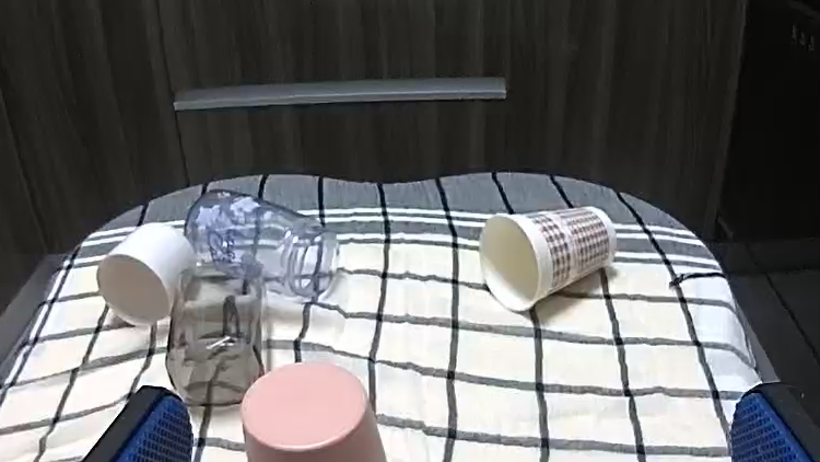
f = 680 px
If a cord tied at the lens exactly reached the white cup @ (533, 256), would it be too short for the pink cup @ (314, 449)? no
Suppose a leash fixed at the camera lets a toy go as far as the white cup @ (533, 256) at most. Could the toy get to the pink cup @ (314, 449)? yes
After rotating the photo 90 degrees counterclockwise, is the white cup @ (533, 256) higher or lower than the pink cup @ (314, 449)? higher
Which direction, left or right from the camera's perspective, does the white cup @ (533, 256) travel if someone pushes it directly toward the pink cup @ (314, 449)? left
